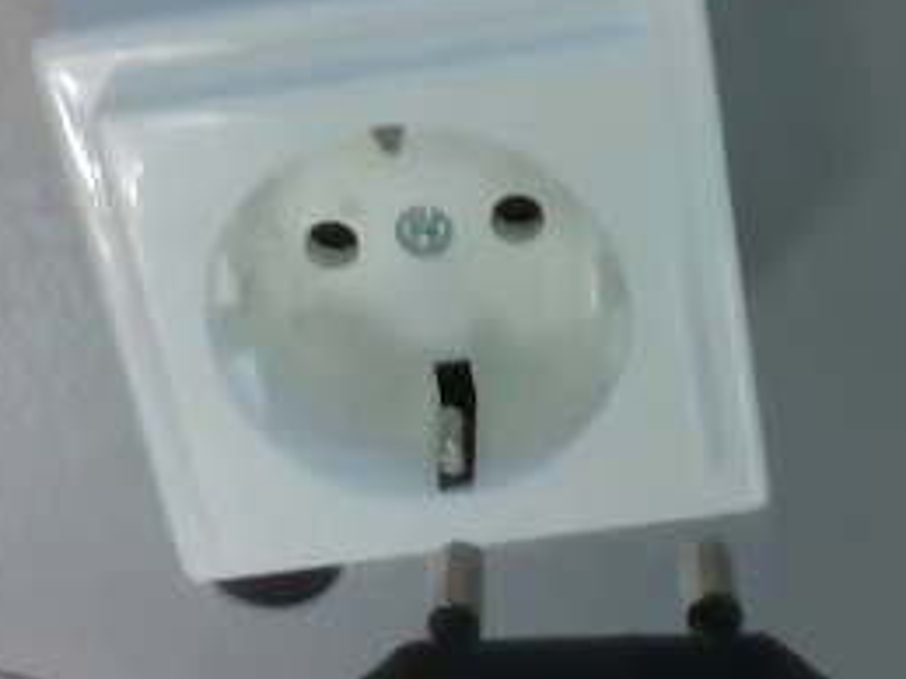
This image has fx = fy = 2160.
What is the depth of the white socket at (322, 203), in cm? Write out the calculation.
Real span ≈ 5.8 cm
Opposite edges: (89, 236), (724, 149)
Span in pixels = √((724 − 89)² + (236 − 149)²) = 641 px
Depth = focal length × real span / span in pixels = 2160 × 5.8 / 641 = 19.5 cm
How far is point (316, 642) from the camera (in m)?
0.278
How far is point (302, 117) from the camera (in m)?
0.189
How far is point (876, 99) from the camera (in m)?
0.241
